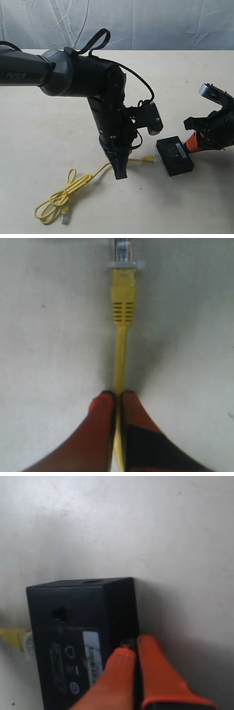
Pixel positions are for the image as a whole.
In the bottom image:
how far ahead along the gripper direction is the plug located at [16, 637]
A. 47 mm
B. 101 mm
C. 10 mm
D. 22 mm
A
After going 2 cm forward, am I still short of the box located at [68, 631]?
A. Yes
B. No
B
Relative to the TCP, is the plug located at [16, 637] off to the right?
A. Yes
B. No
B
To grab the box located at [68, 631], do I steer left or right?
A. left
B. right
A
